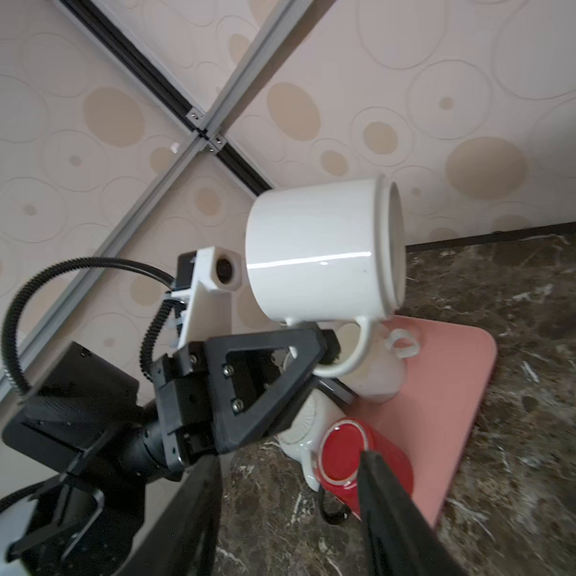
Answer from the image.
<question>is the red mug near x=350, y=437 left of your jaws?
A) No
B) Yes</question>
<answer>A</answer>
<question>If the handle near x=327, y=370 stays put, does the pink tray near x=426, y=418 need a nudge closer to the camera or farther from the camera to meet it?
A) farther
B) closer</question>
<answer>B</answer>
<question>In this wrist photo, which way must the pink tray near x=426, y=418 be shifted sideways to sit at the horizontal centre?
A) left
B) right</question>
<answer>A</answer>
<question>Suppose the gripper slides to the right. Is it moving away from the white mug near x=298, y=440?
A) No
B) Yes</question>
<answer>A</answer>
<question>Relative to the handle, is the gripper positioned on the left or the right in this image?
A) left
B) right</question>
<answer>A</answer>
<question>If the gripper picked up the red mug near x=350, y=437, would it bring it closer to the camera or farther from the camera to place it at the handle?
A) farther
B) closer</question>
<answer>B</answer>
